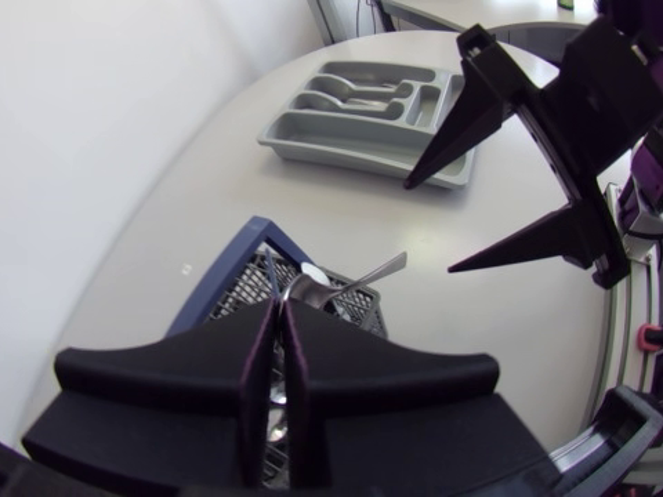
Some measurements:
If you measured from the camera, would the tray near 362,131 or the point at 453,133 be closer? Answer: point at 453,133
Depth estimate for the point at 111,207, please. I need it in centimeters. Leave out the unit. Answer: 57.7
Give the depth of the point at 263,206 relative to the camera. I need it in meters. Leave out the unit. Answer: 0.514
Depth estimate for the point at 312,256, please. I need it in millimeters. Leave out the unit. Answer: 436
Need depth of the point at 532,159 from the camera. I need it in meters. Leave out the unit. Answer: 0.409
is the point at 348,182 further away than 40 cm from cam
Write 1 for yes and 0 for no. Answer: 1
